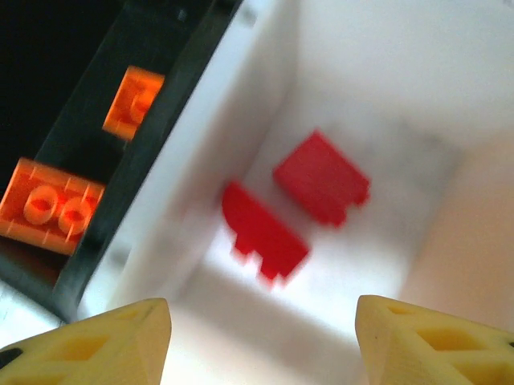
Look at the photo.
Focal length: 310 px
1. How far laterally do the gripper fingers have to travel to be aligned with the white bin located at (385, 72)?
Roughly 0.054 m to the right.
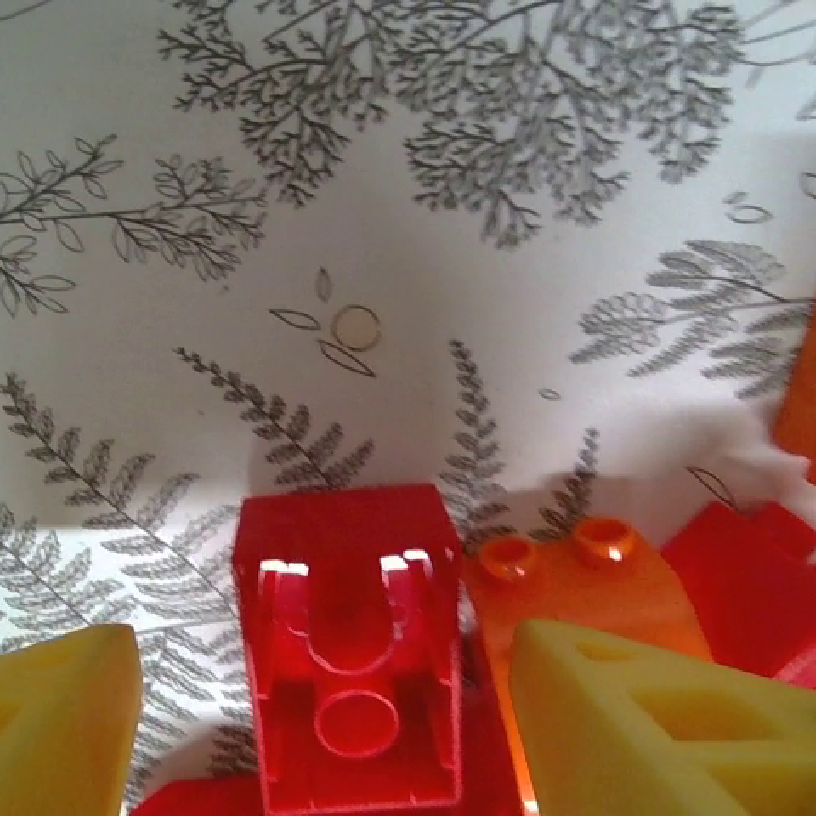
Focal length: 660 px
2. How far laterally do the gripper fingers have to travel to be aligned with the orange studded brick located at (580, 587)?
Roughly 0.040 m to the right.
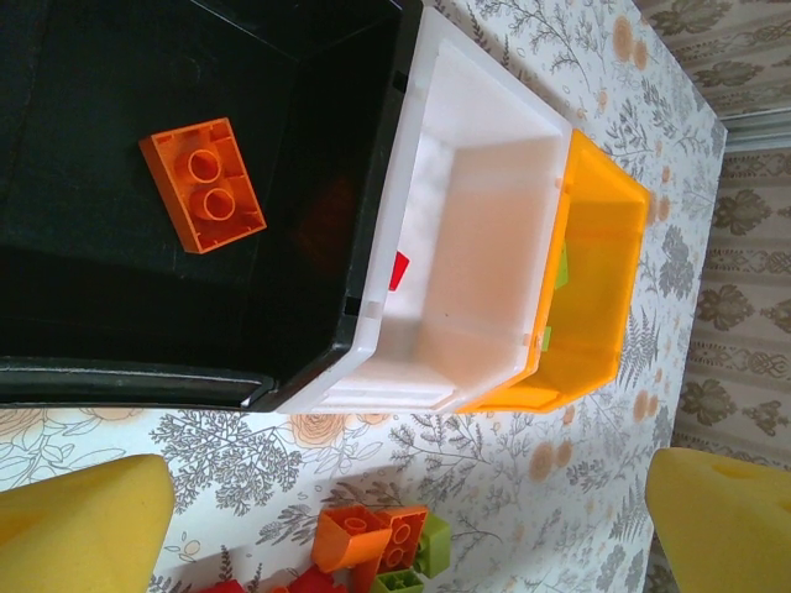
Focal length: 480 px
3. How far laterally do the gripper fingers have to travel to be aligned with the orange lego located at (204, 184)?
Roughly 0.082 m to the left.
